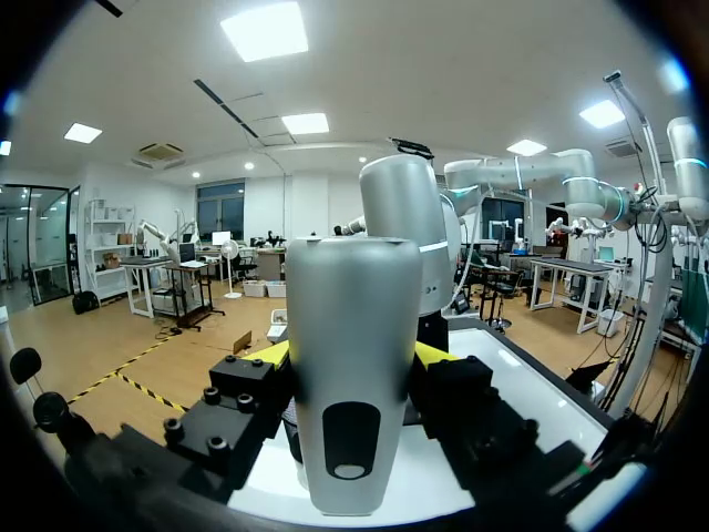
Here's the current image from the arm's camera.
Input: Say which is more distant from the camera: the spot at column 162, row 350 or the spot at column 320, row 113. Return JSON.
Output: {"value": "spot at column 320, row 113"}
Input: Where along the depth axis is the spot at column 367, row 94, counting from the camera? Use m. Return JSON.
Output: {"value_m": 2.2}
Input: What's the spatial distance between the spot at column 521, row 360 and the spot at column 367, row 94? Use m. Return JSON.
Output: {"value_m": 2.7}
